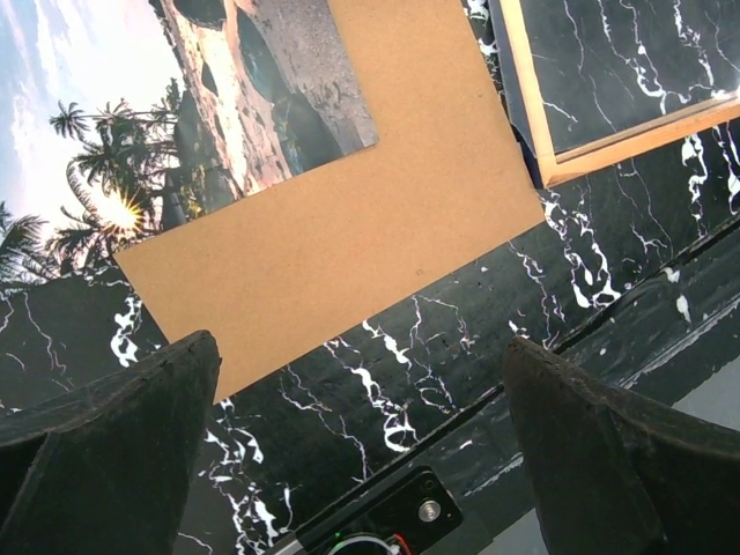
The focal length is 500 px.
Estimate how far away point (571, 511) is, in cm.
10.0
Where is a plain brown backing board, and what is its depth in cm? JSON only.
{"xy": [279, 271], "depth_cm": 36.9}
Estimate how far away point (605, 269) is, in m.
0.43
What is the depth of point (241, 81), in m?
0.34
